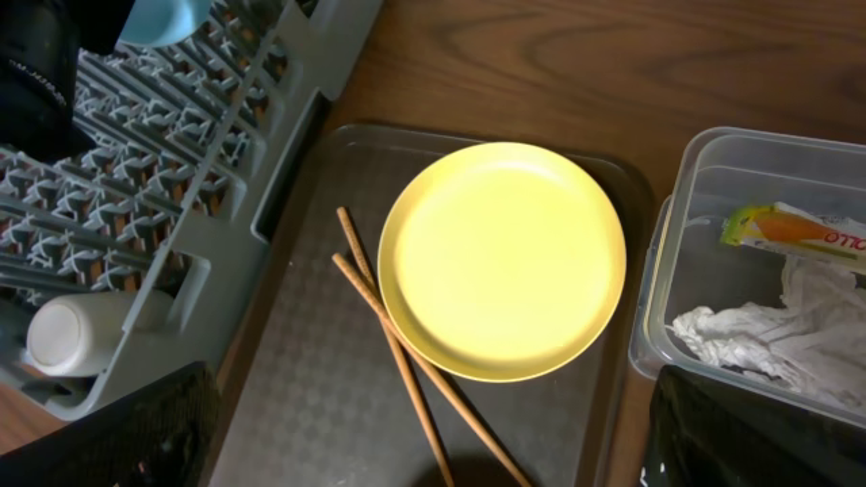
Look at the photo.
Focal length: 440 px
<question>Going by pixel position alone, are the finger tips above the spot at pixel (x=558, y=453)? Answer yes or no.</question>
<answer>Yes.</answer>
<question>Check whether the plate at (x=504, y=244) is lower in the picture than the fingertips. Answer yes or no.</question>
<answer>No.</answer>
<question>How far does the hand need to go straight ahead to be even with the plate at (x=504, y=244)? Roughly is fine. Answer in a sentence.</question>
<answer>Looking down the gripper's axis, the fingertips are behind the plate by 25 cm.</answer>
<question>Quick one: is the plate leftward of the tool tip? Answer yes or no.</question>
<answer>no</answer>
